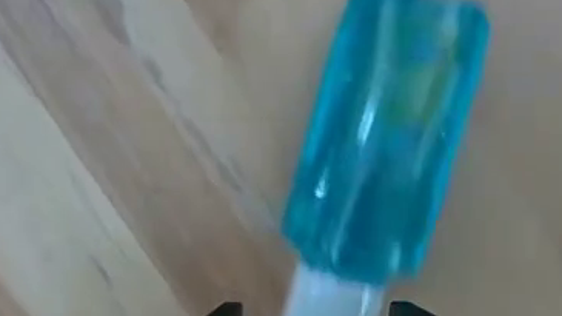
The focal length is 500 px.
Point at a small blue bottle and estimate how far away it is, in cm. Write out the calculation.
Location: (387, 134)
Opposite edges: (301, 151), (445, 194)
Size in the image = √((445 - 301)² + (194 - 151)²) = 150 px
Physical size ≈ 3.6 cm
Distance from the camera = focal length · physical size / size in the image = 500 · 3.6 / 150 = 12.0 cm
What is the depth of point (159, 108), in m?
0.13
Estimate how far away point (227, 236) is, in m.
0.14
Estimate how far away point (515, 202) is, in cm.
13.7
